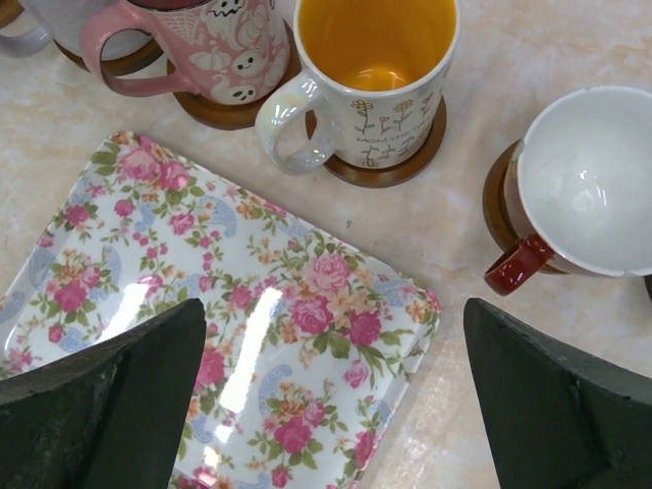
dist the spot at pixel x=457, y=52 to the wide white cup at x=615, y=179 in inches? About 6.2 inches
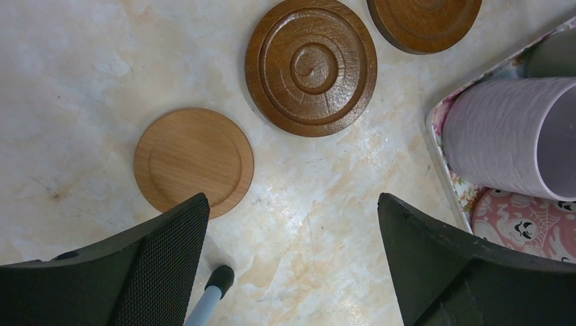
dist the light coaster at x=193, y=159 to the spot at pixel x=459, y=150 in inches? About 9.1 inches
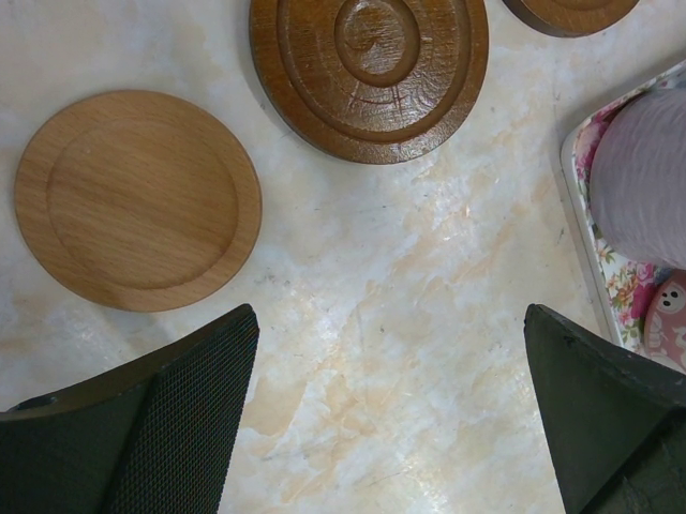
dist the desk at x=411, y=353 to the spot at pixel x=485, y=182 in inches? About 4.0 inches
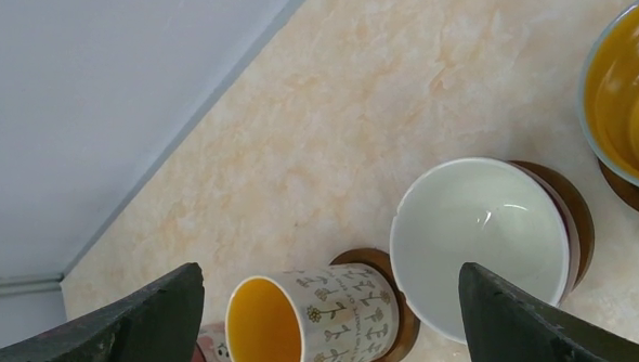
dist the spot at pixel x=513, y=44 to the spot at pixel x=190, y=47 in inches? About 14.6 inches
